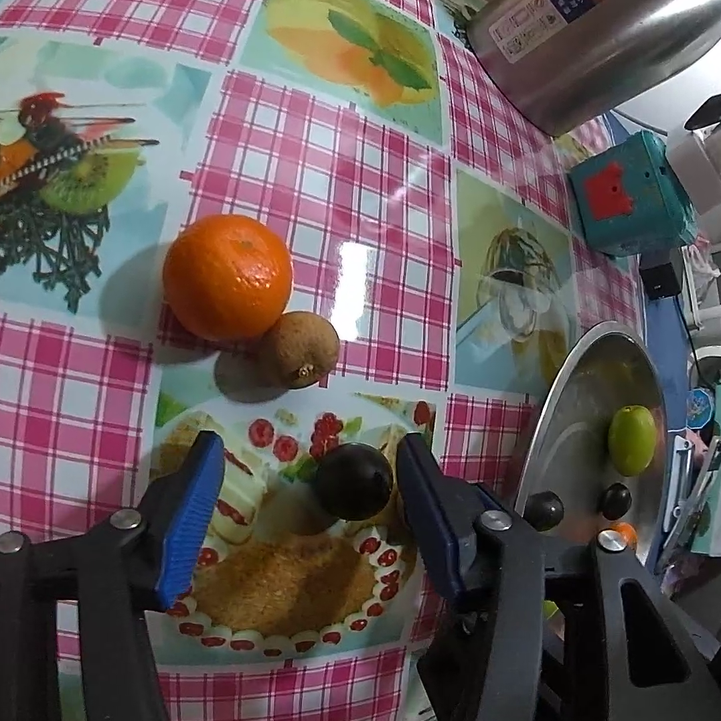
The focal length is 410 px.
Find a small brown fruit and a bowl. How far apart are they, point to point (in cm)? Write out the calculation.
Small brown fruit: pixel (300, 357), depth ≈ 12.2 cm
Bowl: pixel (554, 396), depth ≈ 15.8 cm
Difference across the image ≈ 11.4 cm
Depth difference = 15.8 - 12.2 = 3.6 cm
Distance = √(difference across the image² + depth difference²) = √(11.4² + 3.6²) = 12.0 cm
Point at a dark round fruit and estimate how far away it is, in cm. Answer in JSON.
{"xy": [353, 483], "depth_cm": 12.5}
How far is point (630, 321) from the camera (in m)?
0.272
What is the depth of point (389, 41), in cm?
19.4
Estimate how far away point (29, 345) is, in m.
0.110
